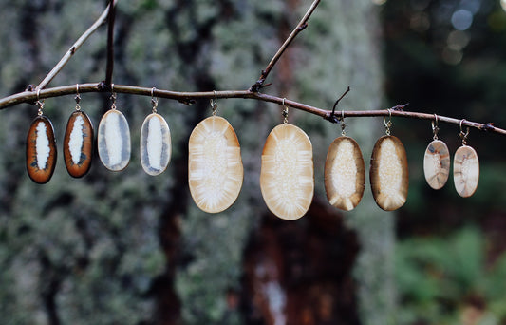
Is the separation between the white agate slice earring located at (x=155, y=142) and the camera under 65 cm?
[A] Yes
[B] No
A
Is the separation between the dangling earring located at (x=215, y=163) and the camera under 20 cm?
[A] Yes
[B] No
B
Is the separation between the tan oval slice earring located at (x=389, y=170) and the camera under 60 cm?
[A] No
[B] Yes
B
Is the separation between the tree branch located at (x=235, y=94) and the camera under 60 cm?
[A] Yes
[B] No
A
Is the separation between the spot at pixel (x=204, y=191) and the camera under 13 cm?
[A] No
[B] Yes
A
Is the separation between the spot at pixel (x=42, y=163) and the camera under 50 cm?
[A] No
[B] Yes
B
